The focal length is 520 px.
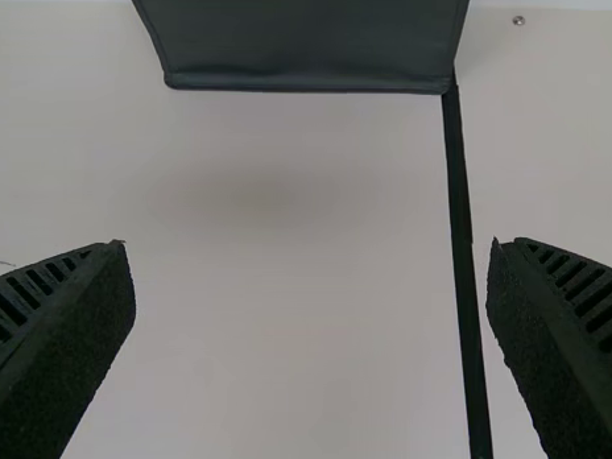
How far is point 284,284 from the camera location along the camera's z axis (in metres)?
0.45

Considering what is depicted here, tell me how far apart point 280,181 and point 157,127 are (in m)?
0.14

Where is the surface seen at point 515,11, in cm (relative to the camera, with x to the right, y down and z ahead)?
(23.6, -24.7, 56.3)

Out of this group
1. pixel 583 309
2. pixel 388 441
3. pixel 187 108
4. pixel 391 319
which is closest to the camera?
pixel 583 309

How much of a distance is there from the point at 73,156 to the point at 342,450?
1.200ft

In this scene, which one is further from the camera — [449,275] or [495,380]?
[449,275]

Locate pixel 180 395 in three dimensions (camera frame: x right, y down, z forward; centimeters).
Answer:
(-9.9, 13.0, 41.8)

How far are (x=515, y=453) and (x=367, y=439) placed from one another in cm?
11.3

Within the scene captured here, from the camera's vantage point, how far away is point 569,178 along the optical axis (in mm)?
475

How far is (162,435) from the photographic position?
40.6cm

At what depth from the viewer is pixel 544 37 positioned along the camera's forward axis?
0.55m

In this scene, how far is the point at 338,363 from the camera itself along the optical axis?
0.42m

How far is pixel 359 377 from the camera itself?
1.359ft

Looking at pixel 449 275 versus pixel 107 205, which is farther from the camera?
pixel 107 205

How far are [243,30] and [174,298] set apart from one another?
0.24 m

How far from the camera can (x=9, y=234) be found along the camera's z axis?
48.3 centimetres

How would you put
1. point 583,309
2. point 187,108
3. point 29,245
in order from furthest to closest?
point 187,108 → point 29,245 → point 583,309

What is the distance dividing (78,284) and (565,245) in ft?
1.46

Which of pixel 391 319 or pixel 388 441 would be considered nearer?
pixel 388 441

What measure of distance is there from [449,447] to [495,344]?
0.09 meters

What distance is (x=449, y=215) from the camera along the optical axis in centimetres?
46.7

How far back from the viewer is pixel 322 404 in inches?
16.06

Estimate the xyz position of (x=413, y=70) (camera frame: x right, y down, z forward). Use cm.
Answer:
(10.6, -15.6, 50.1)
